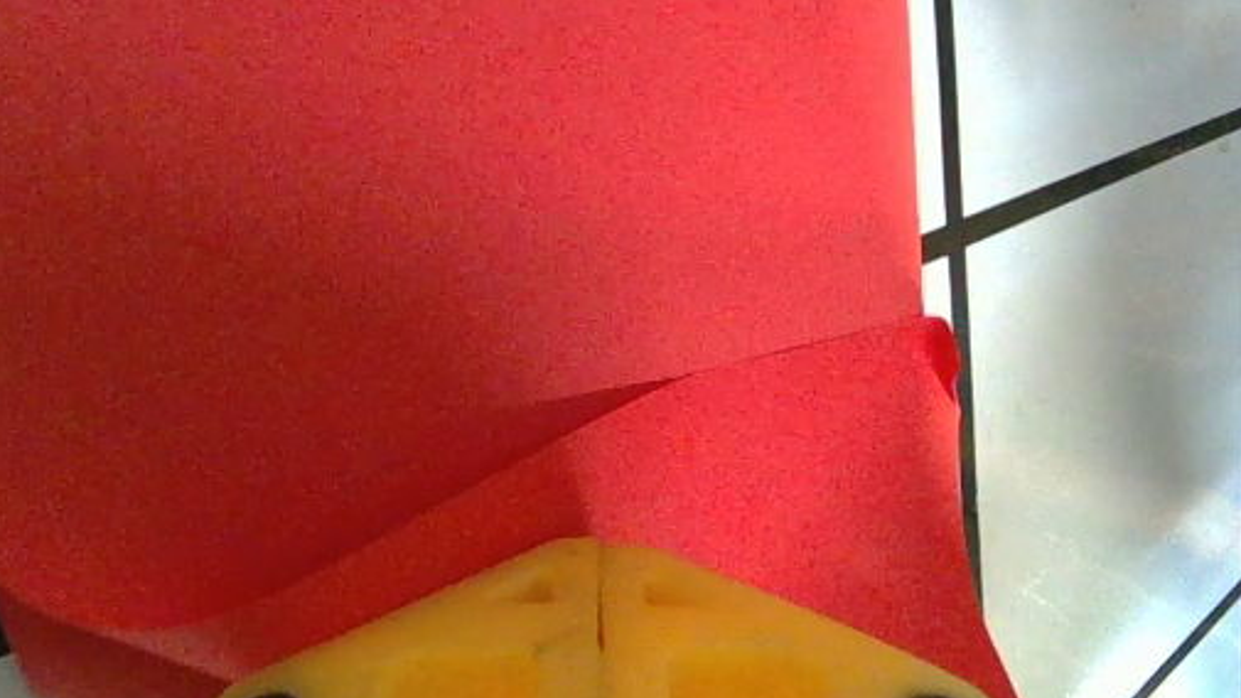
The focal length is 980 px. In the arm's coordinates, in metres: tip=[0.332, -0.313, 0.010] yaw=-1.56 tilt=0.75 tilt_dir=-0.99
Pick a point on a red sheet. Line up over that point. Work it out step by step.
Red sheet: at (350, 60)
Where the gripper would land: (577, 587)
Error right in the image ≈ -0.023 m
Error up in the image ≈ 0.049 m
Image right, in the arm's axes = (cos(yaw), sin(yaw)) = (cos(-1.56), sin(-1.56)) = (0.011, -1.000)
Image up, in the arm's axes = (-sin(yaw), cos(yaw)) = (1.000, 0.011)
Move = error right × image right + error up × image up = -0.023 × (0.011, -1.000) + 0.049 × (1.000, 0.011) = (0.049, 0.024) m
New position = tip + move = (0.332, -0.313) + (0.049, 0.024) = (0.381, -0.289) m
Length of the move = √(0.049² + 0.024²) = 0.055 m
Already lined up (within 0.02 m)? 0.055 ≥ 0.02, so no
